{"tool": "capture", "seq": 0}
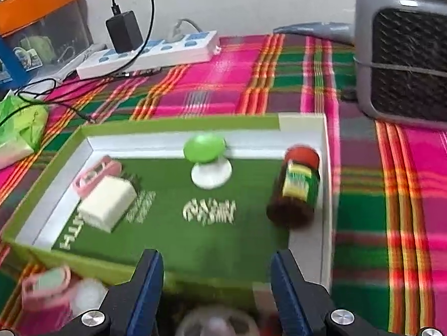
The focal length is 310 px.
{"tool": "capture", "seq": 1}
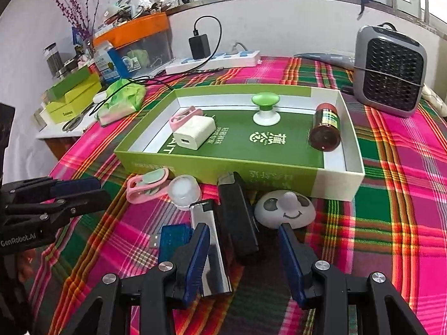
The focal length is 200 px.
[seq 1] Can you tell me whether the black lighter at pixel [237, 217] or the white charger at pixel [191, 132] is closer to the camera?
The black lighter

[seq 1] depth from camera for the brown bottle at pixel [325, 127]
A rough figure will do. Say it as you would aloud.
Seventeen centimetres

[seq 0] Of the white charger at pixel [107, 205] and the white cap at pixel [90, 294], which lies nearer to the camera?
The white cap

